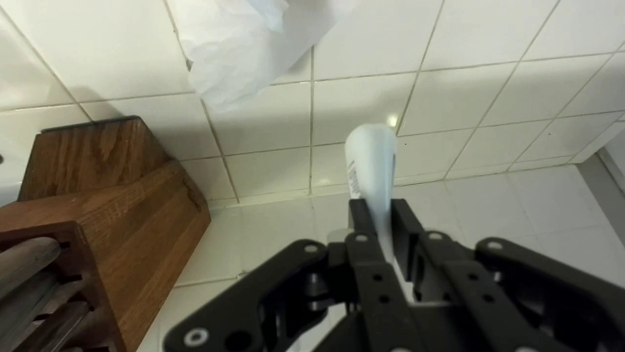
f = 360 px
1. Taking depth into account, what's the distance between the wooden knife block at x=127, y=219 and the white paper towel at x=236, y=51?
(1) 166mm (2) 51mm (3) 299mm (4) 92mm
(1)
